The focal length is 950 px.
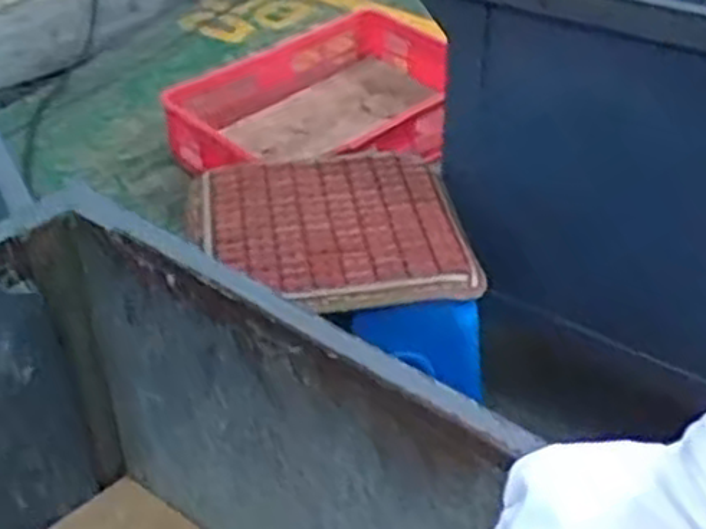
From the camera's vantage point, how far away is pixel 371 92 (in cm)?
212.6

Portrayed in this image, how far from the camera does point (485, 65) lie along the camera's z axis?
110.7cm

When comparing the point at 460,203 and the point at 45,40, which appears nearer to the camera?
the point at 460,203

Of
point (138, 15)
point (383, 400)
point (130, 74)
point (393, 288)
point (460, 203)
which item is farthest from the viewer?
point (138, 15)

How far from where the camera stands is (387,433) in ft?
1.763

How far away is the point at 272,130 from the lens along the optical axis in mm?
2044

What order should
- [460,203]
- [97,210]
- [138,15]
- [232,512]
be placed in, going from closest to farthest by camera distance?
[97,210] < [232,512] < [460,203] < [138,15]

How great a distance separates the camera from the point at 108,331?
2.290 ft

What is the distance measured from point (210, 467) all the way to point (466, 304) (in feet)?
1.067

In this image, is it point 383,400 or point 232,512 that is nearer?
point 383,400

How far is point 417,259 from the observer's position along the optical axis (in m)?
0.943

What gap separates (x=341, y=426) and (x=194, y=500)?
24.5cm

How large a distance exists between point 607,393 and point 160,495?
69.4 centimetres

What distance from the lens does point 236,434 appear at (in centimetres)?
67.7

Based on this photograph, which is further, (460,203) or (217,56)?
(217,56)

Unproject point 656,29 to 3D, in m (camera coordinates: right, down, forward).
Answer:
(0.301, -0.234, 0.958)

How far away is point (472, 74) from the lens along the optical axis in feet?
3.673

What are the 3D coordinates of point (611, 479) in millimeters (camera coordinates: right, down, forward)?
(112, 94, 419)

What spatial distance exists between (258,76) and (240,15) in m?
0.361

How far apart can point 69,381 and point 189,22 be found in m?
1.581

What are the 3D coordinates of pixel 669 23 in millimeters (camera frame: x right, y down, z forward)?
(308, -235, 941)

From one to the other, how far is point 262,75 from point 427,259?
45.23 inches

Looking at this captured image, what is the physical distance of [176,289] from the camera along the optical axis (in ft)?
2.030
